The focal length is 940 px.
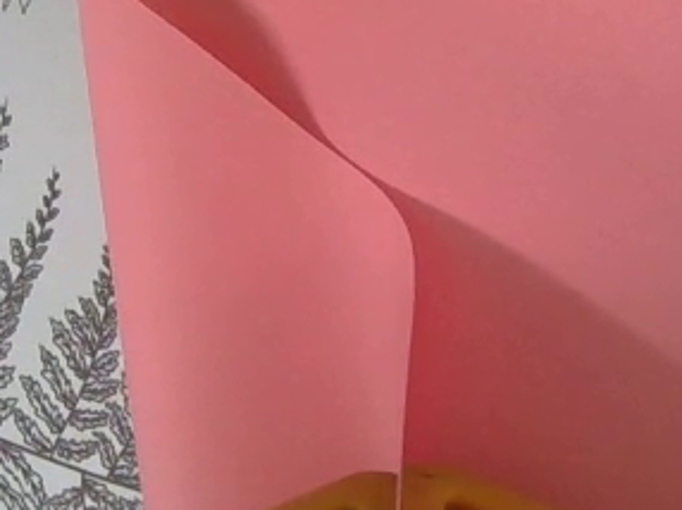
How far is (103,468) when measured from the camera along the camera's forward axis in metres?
0.117

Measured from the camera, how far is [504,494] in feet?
0.281

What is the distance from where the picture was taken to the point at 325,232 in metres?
0.103

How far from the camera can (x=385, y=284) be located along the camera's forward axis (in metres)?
0.099

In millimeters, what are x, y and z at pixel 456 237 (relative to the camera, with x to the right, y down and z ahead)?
(12, -2, 96)

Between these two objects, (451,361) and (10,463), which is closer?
(451,361)

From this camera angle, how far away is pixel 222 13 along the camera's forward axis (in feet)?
0.355

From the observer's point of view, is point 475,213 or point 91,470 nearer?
point 475,213

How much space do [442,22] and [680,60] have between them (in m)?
0.025

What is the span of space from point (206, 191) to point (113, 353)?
0.078 ft

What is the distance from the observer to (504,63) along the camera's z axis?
93 mm

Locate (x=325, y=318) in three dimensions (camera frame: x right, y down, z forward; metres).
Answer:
(-0.002, 0.007, 0.103)

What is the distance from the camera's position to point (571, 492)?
9.1 centimetres

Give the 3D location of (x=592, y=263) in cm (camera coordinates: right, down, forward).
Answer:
(2.4, 0.1, 8.9)

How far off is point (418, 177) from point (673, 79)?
0.027 meters

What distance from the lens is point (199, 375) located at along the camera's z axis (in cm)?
10.9

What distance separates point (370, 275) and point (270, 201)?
15mm

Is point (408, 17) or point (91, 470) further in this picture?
point (91, 470)

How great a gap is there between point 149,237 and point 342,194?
0.083 ft

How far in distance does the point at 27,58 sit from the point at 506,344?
0.073 metres

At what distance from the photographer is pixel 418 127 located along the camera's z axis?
0.097 metres
